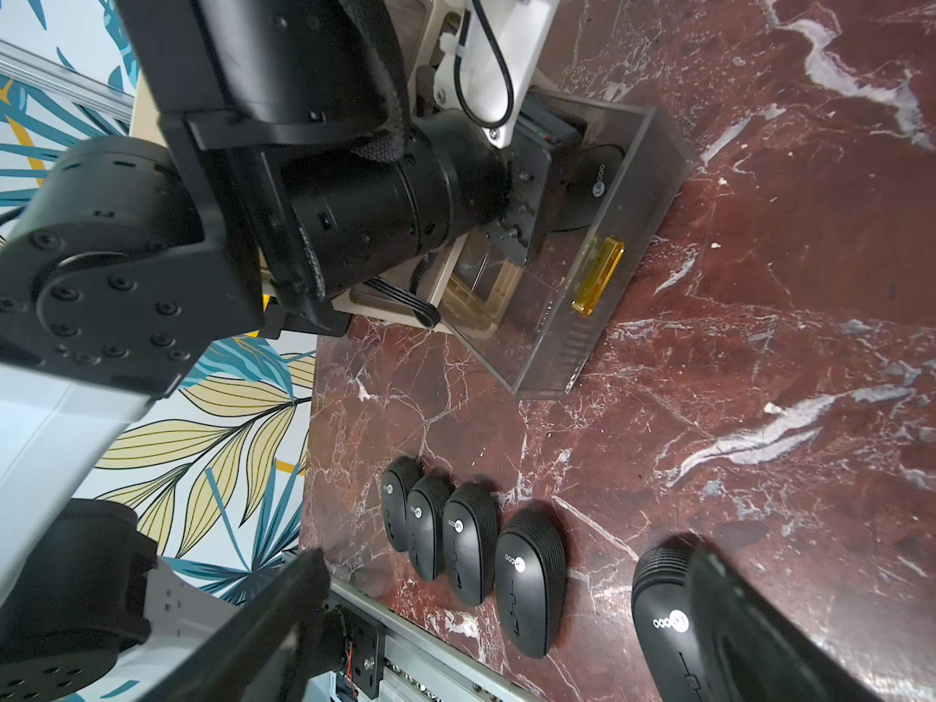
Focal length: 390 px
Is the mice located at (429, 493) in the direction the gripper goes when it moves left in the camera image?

yes

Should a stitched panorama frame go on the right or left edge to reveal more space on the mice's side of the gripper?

left

